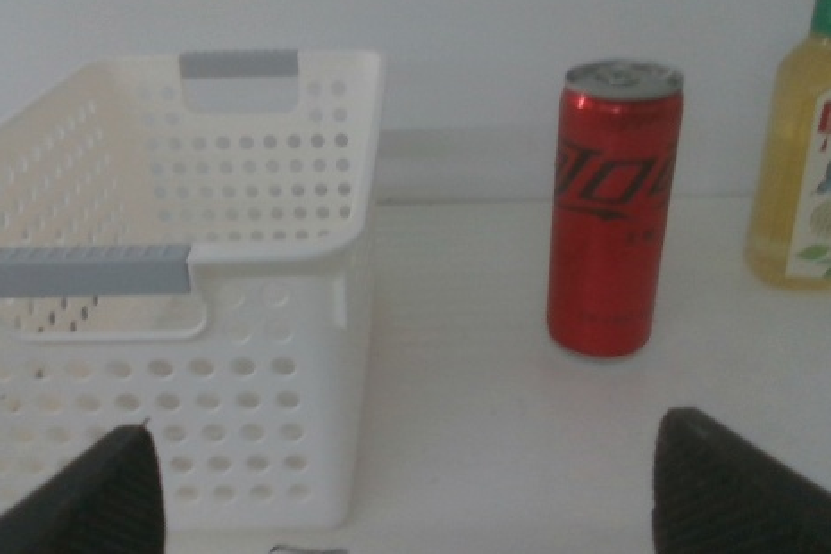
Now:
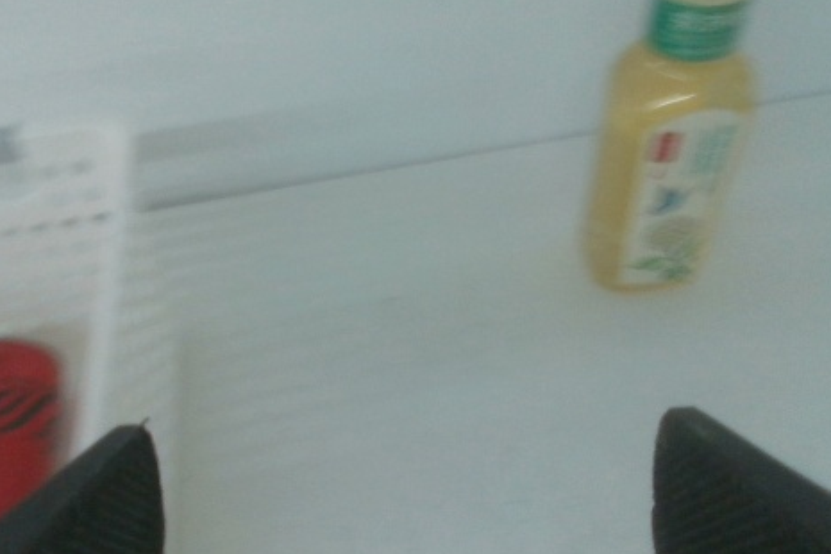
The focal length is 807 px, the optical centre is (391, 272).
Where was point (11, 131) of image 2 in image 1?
[296, 51]
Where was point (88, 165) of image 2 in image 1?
[345, 85]
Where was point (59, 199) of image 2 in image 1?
[312, 116]
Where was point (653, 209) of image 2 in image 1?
[817, 185]
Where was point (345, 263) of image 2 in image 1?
[516, 245]
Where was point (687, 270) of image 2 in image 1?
out of view
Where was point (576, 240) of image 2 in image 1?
[730, 257]
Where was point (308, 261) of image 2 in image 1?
[482, 241]
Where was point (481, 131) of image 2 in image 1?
hidden
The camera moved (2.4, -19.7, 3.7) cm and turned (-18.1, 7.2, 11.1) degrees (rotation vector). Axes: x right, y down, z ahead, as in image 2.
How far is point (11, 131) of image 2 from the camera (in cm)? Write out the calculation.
Match in image 1: (296, 51)
Lens distortion: small
Corrected for the turn = (296, 51) rotated by (18.1, -7.2, -11.1) degrees = (91, -231)
Parallax in y = -231 - 131 = -362 px
Pixels from centre = -231 - 272 = -503 px
Depth = (focal length * move down - pixels from centre * move ahead) / parallax = (807 * (-19.7) - (-503) * 3.7) / (-362) = (-15897.9 - (-1861.1)) / (-362) = -14036.8 / (-362) = 38.8 cm
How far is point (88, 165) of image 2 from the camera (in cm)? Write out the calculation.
Match in image 1: (345, 85)
Lens distortion: small
Corrected for the turn = (345, 85) rotated by (18.1, -7.2, -11.1) degrees = (160, -195)
Parallax in y = -195 - 165 = -360 px
Pixels from centre = -195 - 272 = -467 px
Depth = (focal length * move down - pixels from centre * move ahead) / parallax = (807 * (-19.7) - (-467) * 3.7) / (-360) = (-15897.9 - (-1727.9)) / (-360) = -14170 / (-360) = 39.4 cm
